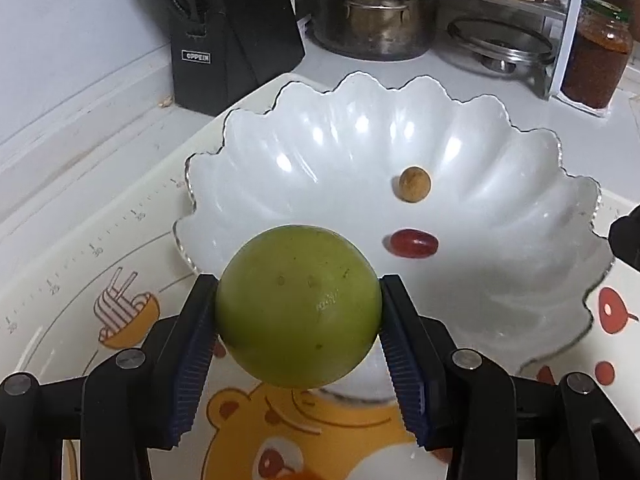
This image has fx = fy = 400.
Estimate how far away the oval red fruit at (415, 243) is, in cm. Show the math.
True span ≈ 3.6 cm
Endpoints: (387, 243), (438, 243)
Span in the image = 438 - 387 = 51 px
Distance from the camera = focal length · true span / span in the image = 400 · 3.6 / 51 = 28.2 cm
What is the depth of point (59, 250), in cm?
29.5
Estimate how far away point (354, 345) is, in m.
0.09
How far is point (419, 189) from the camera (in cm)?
30.3
